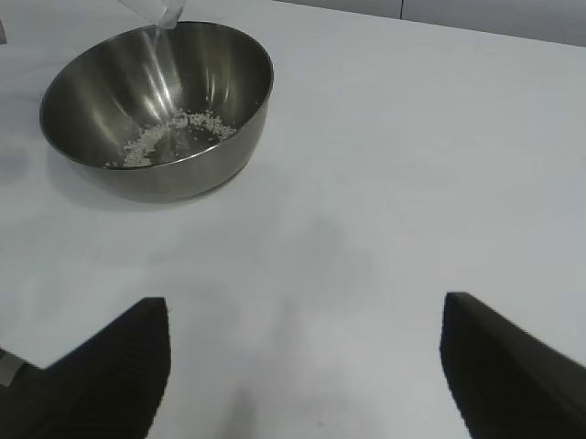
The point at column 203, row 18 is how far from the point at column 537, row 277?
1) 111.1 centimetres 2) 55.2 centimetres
2
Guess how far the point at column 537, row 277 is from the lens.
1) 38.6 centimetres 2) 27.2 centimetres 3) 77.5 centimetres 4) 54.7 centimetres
1
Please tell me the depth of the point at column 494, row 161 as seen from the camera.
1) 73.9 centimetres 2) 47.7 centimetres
2
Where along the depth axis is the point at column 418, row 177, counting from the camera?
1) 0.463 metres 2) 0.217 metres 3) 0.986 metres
1
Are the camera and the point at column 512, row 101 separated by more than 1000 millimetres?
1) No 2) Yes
1
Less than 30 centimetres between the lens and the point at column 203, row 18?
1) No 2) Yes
1
